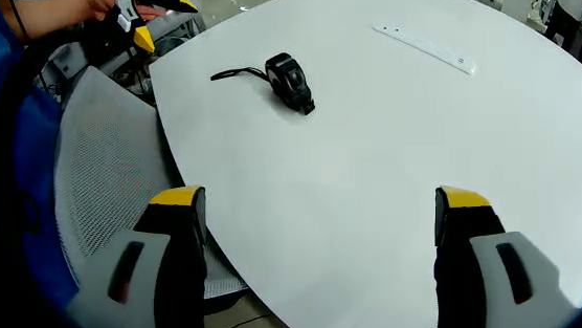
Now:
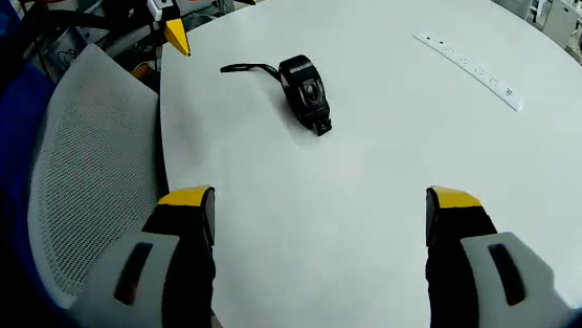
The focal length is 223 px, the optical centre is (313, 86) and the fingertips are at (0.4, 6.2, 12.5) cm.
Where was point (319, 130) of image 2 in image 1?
[305, 110]
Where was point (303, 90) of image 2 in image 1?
[288, 78]
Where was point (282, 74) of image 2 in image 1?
[269, 70]
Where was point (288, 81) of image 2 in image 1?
[275, 73]
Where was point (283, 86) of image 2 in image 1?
[270, 81]
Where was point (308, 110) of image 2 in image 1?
[294, 94]
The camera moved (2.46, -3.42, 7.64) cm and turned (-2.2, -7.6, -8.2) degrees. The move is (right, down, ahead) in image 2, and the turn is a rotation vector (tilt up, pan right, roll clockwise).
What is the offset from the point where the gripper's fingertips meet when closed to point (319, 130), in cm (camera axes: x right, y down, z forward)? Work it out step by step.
Same point in image 1: (305, 110)
Lens distortion: small
Corrected for the turn = (305, 110) rotated by (2.2, 7.6, 8.2) degrees = (332, 102)
Parallax in y = 102 - 130 = -28 px
Pixels from centre = 102 - 86 = 16 px
Depth = (focal length * move down - pixels from centre * move ahead) / parallax = (223 * (-3.42) - 16 * 7.64) / (-28) = (-762.66 - 122.24) / (-28) = -884.9 / (-28) = 31.6 cm
Right of the camera = (x - centre x) * depth / focal length = (319 - 313) * 31.6 / 223 = 0.9 cm
Down from the camera = (y - centre y) * depth / focal length = (130 - 86) * 31.6 / 223 = 6.2 cm
From the fingertips = (right, down, depth) - fingertips = (0.9, 6.2, 31.6) - (0.4, 6.2, 12.5) = (0.5, 0.0, 19.1) cm
Between the fingers? no
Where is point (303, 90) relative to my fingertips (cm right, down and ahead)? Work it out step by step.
Same point in image 1: (288, 78)
Lens distortion: small
Corrected for the turn = (288, 78) rotated by (2.2, 7.6, 8.2) degrees = (320, 68)
Parallax in y = 68 - 90 = -22 px
Pixels from centre = 68 - 86 = -18 px
Depth = (focal length * move down - pixels from centre * move ahead) / parallax = (223 * (-3.42) - (-18) * 7.64) / (-22) = (-762.66 - (-137.52)) / (-22) = -625.14 / (-22) = 28.4 cm
Right of the camera = (x - centre x) * depth / focal length = (303 - 313) * 28.4 / 223 = -1.3 cm
Down from the camera = (y - centre y) * depth / focal length = (90 - 86) * 28.4 / 223 = 0.5 cm
From the fingertips = (right, down, depth) - fingertips = (-1.3, 0.5, 28.4) - (0.4, 6.2, 12.5) = (-1.7, -5.7, 15.9) cm
Between the fingers? no
